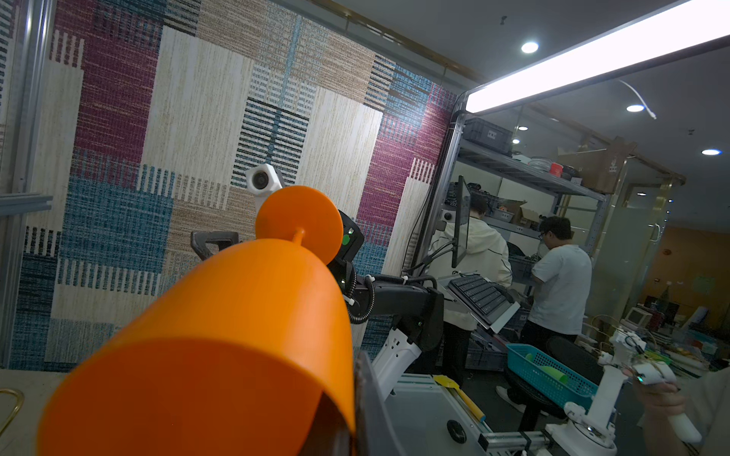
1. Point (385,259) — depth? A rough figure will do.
Roughly 837 mm from the viewpoint.
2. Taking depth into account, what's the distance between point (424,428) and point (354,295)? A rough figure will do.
It comes to 610 mm.
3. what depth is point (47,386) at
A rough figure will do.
It's about 562 mm away.
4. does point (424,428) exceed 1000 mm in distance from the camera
Nope.
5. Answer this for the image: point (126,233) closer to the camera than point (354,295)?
Nope.
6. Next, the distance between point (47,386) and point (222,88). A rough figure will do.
Roughly 742 mm.
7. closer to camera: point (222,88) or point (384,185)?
Point (222,88) is closest.
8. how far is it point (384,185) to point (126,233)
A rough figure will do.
Around 691 mm.
